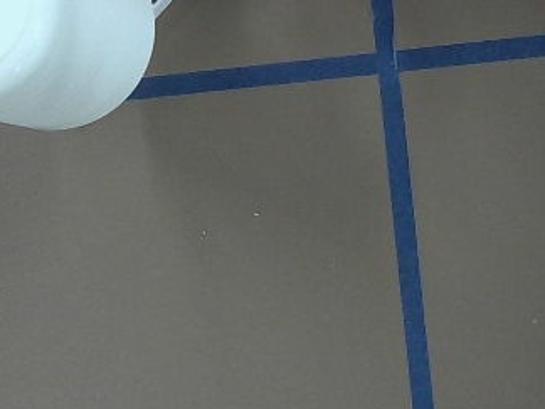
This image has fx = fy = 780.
<question>Please tell me the depth of the point at (505,27) as seen from the camera. (in centimeters) No need to be exact. Format: JSON</question>
<answer>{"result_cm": 35}</answer>
<question>Please tell me the depth of the point at (446,329) as seen from the camera. (in centimeters) No need to be exact. Format: JSON</question>
<answer>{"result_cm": 36}</answer>
<question>Please tell me the depth of the point at (327,202) as seen from the camera. (in centimeters) No need to be exact. Format: JSON</question>
<answer>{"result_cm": 36}</answer>
<question>Please tell me the depth of the point at (236,387) as seen from the camera. (in centimeters) No need to be exact. Format: JSON</question>
<answer>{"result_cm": 37}</answer>
<question>Please tell me the depth of the point at (9,84) as seen from the camera. (in centimeters) No need to be exact. Format: JSON</question>
<answer>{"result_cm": 20}</answer>
<question>Please tell me the depth of the point at (492,58) as seen from the camera. (in centimeters) No need to be exact. Format: JSON</question>
<answer>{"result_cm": 35}</answer>
<question>Compute the depth of the point at (451,261) in camera coordinates. (in centimeters) No need to be exact. Format: JSON</question>
<answer>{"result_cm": 36}</answer>
